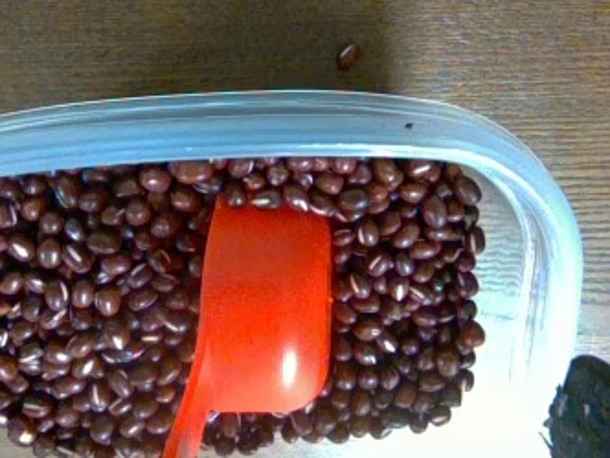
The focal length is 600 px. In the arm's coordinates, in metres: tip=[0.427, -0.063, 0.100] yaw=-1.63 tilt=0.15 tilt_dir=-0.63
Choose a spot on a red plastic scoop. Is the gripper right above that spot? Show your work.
Red plastic scoop: at (265, 330)
Where the gripper would land: (262, 253)
Error right in the image ≈ 0.000 m
Error up in the image ≈ -0.016 m
Image right, in the arm's axes = (cos(yaw), sin(yaw)) = (cos(-1.63), sin(-1.63)) = (-0.059, -0.998)
Image up, in the arm's axes = (-sin(yaw), cos(yaw)) = (0.998, -0.059)
Move = error right × image right + error up × image up = 0.000 × (-0.059, -0.998) + (-0.016) × (0.998, -0.059) = (-0.016, 0.001) m
Target = tip + move = (0.427, -0.063) + (-0.016, 0.001) = (0.411, -0.062) m
Length of the move = √((-0.016)² + 0.001²) = 0.016 m
Lined up (within 0.02 m)? 0.016 < 0.02, so yes
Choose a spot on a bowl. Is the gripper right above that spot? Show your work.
Bowl: at (485, 451)
Where the gripper would land: (262, 253)
Error right in the image ≈ 0.094 m
Error up in the image ≈ -0.124 m
Image right, in the arm's axes = (cos(yaw), sin(yaw)) = (cos(-1.63), sin(-1.63)) = (-0.059, -0.998)
Image up, in the arm's axes = (-sin(yaw), cos(yaw)) = (0.998, -0.059)
Move = error right × image right + error up × image up = 0.094 × (-0.059, -0.998) + (-0.124) × (0.998, -0.059) = (-0.129, -0.086) m
Target = tip + move = (0.427, -0.063) + (-0.129, -0.086) = (0.298, -0.149) m
Length of the move = √((-0.129)² + (-0.086)²) = 0.155 m
Lined up (within 0.02 m)? 0.155 ≥ 0.02, so no
